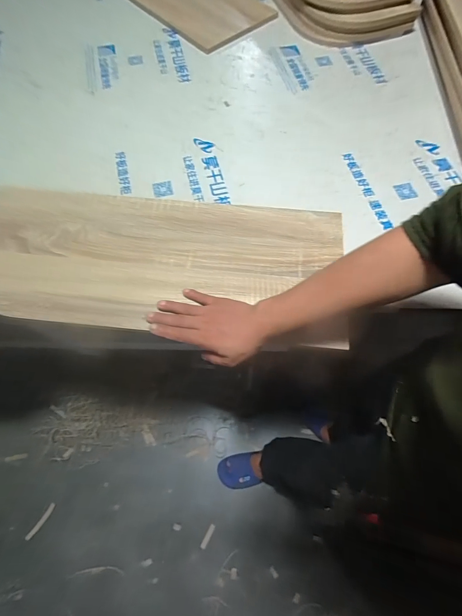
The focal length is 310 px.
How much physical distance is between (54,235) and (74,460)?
94.0 centimetres

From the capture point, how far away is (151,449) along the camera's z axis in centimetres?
111.4

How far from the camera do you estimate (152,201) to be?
519mm

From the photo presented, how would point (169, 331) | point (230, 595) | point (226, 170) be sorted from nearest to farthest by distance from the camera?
point (169, 331) → point (226, 170) → point (230, 595)

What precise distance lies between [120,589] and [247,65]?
4.924ft

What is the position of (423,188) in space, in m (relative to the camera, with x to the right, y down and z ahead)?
(0.348, -0.217, 0.543)

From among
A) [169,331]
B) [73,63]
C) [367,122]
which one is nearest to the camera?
[169,331]

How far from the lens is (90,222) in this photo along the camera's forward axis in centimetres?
50.2

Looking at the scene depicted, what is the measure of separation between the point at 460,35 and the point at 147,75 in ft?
2.149

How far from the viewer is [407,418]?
1.446ft

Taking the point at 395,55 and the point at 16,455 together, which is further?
the point at 16,455

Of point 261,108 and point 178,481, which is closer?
point 261,108

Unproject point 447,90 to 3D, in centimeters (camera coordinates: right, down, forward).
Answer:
(43.1, -43.4, 58.9)

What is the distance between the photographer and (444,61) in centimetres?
60.0

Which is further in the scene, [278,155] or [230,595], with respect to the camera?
[230,595]

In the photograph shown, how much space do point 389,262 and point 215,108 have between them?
53.4 centimetres

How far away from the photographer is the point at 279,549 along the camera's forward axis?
101.1 centimetres

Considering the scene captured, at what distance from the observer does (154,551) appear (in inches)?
39.81

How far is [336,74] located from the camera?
0.676 meters

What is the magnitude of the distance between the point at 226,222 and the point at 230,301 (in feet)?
0.485

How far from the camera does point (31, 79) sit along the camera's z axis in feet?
2.223

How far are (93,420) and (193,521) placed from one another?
1.634ft

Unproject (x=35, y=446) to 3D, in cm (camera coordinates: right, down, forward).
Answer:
(-72.1, 50.8, 115.0)
